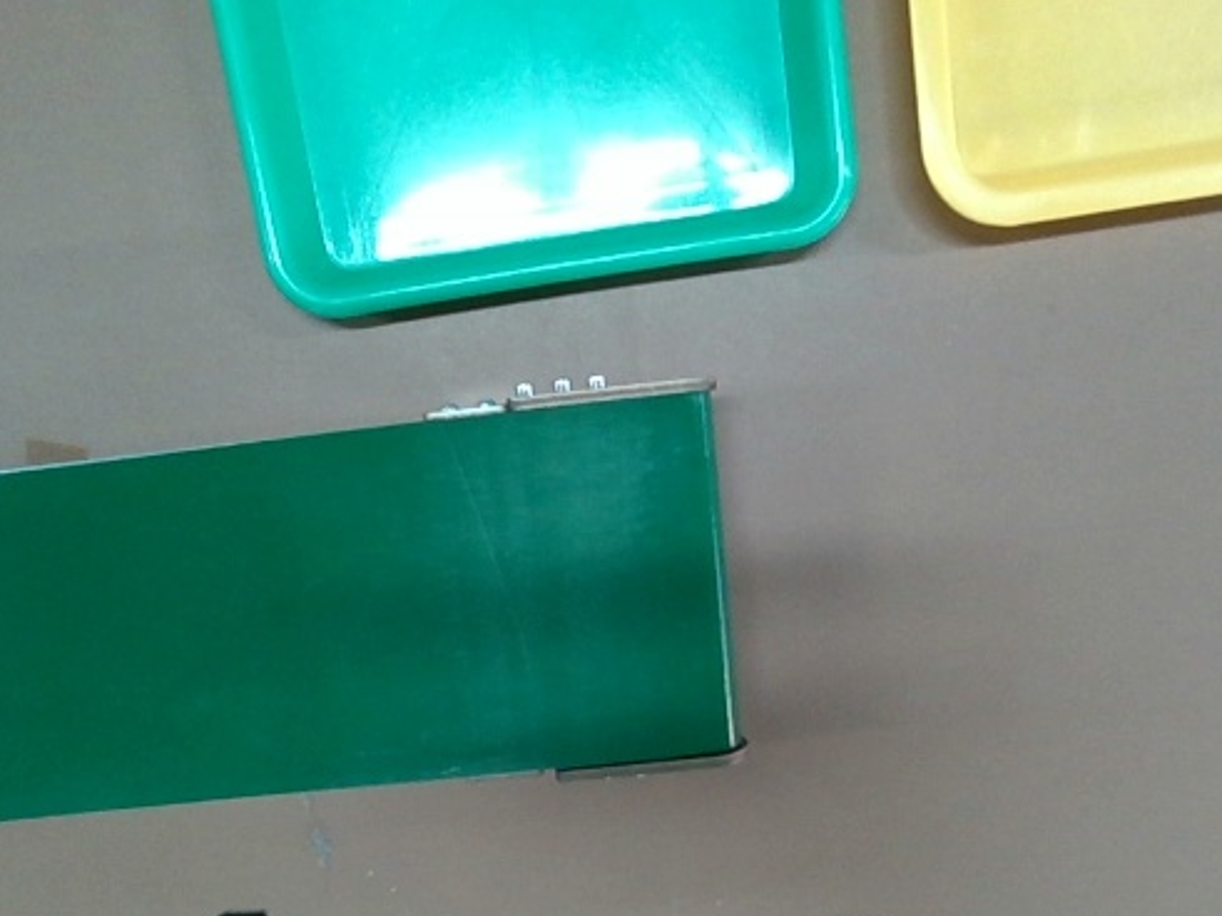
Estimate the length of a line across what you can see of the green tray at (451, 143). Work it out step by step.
Actual size ~ 25.2 cm
Edge pixels: (245, 155), (849, 155)
Size in pixels = 849 - 245 = 604 px
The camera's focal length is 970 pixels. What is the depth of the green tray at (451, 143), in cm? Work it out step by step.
Distance from the camera = focal length * actual size / size in pixels = 970 * 25.2 / 604 = 40.5 cm
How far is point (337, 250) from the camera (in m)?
0.429
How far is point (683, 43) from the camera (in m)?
0.410
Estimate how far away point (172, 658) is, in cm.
39.5
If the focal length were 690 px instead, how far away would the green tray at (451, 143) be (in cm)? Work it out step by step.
Distance from the camera = focal length * actual size / size in pixels = 690 * 25.2 / 604 = 28.8 cm
